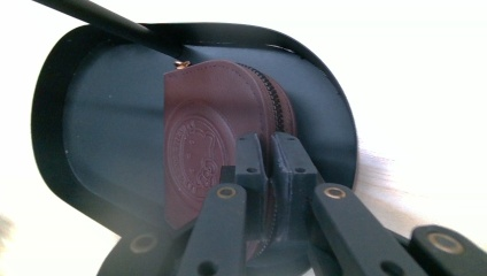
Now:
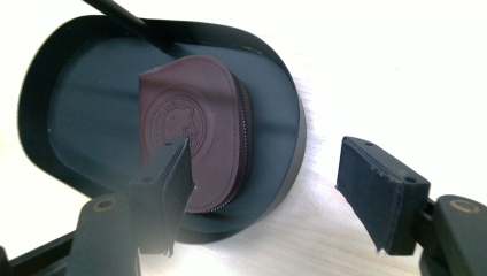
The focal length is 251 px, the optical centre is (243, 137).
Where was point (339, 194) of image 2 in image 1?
[409, 226]
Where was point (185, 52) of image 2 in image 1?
[200, 56]
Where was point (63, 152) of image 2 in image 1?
[84, 175]
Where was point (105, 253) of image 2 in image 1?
on the gripper
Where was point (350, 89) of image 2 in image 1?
[416, 89]
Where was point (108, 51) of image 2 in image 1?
[114, 61]
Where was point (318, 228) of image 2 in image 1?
hidden
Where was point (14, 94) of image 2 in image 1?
[29, 115]
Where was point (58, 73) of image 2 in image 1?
[66, 89]
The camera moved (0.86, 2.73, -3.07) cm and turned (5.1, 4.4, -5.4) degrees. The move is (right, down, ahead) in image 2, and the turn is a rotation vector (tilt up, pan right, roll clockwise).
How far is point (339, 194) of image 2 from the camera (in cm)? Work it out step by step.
Same point in image 1: (409, 226)
Lens distortion: small
Without the rotation = (409, 226) rotated by (-5.1, -4.4, 5.4) degrees = (378, 262)
Disparity in y = 262 − 194 = 68 px
Pixels from centre = 262 − 137 = 125 px
Depth = (focal length × move down − pixels from centre × move ahead) ÷ disparity = (251 × 2.73 − 125 × (-3.07)) ÷ 68 = (685.23 − (-383.75)) ÷ 68 = 1068.98 ÷ 68 = 15.7 cm
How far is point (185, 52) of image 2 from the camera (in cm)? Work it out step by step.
Same point in image 1: (200, 56)
Lens distortion: small
Without the rotation = (200, 56) rotated by (-5.1, -4.4, 5.4) degrees = (188, 75)
Disparity in y = 75 − 52 = 23 px
Pixels from centre = 75 − 137 = -62 px
Depth = (focal length × move down − pixels from centre × move ahead) ÷ disparity = (251 × 2.73 − (-62) × (-3.07)) ÷ 23 = (685.23 − 190.34) ÷ 23 = 494.89 ÷ 23 = 21.5 cm
